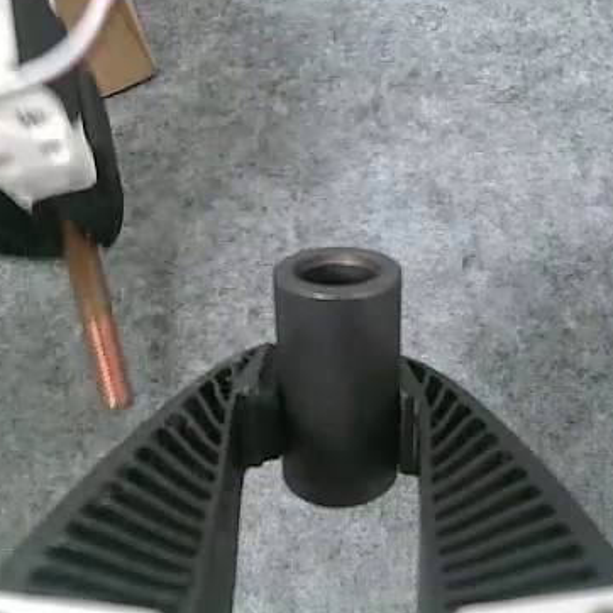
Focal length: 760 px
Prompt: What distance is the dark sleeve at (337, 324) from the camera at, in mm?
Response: Around 113 millimeters

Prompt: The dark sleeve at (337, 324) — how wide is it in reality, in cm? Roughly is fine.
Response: Around 2 centimeters

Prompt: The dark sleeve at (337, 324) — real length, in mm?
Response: Around 43 millimeters

